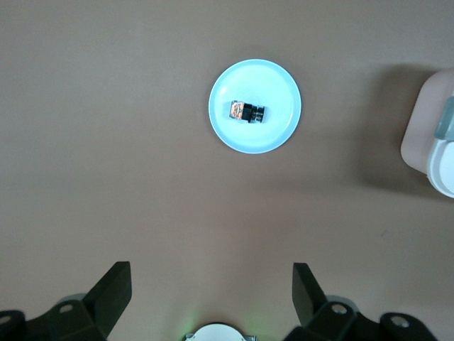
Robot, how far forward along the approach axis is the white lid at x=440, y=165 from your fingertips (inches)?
11

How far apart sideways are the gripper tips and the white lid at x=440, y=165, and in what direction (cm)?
34 to the right

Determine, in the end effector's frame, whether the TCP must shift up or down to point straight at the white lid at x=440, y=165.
up

